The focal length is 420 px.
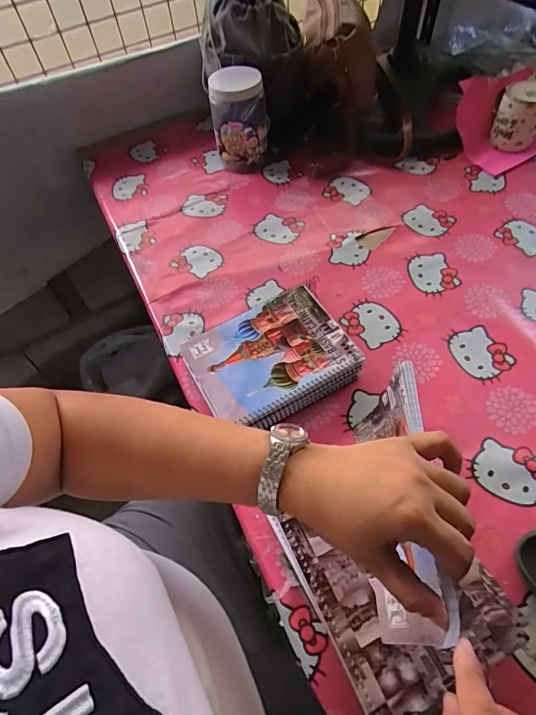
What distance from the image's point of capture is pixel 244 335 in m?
0.575

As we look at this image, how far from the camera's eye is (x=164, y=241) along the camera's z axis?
764 mm

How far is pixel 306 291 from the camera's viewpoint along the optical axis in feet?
1.989

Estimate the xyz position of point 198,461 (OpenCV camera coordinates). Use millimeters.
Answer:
(-50, 75, 307)

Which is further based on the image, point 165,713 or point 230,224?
point 230,224

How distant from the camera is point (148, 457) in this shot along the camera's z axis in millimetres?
315

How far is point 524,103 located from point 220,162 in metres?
0.565

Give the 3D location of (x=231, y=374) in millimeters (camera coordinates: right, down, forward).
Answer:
(-47, 21, 547)

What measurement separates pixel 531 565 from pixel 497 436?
147mm

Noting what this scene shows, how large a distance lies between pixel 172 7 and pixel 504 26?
98.4 cm

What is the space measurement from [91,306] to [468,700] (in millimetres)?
1155

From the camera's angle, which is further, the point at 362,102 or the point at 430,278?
the point at 362,102

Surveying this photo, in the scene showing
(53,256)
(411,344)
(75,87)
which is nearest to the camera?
(411,344)

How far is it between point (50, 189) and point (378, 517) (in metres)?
1.019

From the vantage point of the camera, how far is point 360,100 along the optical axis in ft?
2.701

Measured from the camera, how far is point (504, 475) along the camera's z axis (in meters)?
0.502

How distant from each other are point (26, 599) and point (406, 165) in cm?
86.9

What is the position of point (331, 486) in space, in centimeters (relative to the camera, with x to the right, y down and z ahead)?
(4.2, 8.5, 28.2)

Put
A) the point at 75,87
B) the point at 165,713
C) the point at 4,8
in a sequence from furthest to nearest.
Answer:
1. the point at 75,87
2. the point at 4,8
3. the point at 165,713

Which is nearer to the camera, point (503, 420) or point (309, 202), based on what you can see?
point (503, 420)

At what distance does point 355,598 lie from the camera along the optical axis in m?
0.392

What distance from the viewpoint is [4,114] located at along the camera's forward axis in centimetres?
82.0

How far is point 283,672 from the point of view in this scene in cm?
45.6
